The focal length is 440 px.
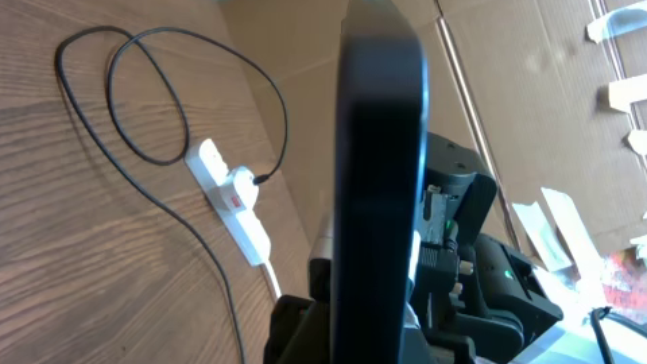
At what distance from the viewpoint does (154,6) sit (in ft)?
2.189

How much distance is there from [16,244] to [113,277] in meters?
0.098

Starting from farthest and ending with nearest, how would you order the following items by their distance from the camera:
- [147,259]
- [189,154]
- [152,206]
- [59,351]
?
[189,154] → [152,206] → [147,259] → [59,351]

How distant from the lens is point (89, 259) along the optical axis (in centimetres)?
38.5

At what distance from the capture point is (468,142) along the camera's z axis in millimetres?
949

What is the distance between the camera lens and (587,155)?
0.912m

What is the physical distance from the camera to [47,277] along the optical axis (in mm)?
339

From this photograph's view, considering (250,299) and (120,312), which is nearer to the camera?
(120,312)

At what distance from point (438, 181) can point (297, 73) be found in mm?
806

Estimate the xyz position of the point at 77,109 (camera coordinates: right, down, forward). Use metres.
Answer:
(-0.236, -0.070, 0.426)

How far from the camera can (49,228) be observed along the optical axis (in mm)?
354

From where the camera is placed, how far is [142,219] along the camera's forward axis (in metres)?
0.471

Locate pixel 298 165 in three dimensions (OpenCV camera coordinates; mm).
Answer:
(-58, -40, 1035)

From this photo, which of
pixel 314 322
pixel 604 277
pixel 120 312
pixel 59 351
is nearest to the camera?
pixel 314 322

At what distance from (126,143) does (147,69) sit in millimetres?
143

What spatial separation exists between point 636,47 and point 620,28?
5.2 centimetres

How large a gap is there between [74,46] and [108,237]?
204 mm

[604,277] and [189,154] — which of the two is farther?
[604,277]

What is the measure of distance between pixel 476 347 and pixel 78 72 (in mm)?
443

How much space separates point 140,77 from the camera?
0.562 m

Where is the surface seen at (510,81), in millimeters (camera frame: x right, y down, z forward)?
(400, -215, 914)

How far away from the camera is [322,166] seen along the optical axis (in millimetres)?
1028

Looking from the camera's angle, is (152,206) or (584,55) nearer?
(152,206)
